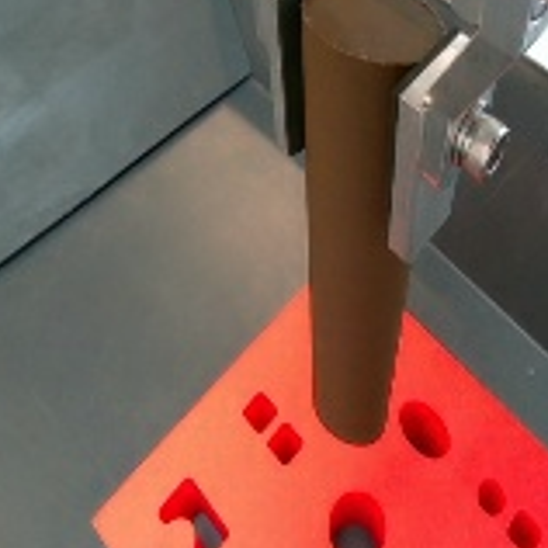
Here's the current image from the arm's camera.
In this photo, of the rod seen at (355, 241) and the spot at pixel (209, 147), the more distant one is the spot at pixel (209, 147).
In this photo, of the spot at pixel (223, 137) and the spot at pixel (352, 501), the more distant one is the spot at pixel (223, 137).
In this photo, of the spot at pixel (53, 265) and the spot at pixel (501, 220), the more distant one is the spot at pixel (53, 265).
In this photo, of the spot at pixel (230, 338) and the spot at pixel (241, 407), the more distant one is the spot at pixel (230, 338).
